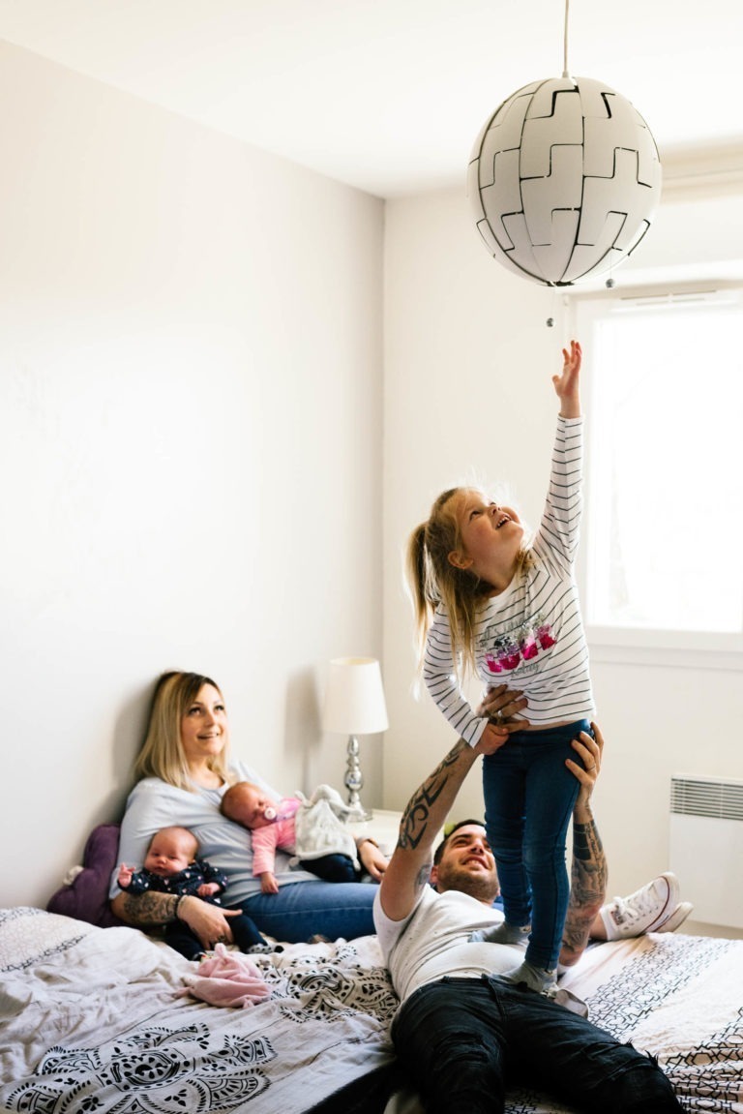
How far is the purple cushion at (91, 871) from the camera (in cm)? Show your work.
Edge pixels: (102, 824), (102, 928)
Actual span ~ 27.8 cm
Apparent span = 928 - 824 = 104 px
Focal length ~ 1120 px
Distance = focal length * actual span / apparent span = 1120 * 27.8 / 104 = 299.4 cm
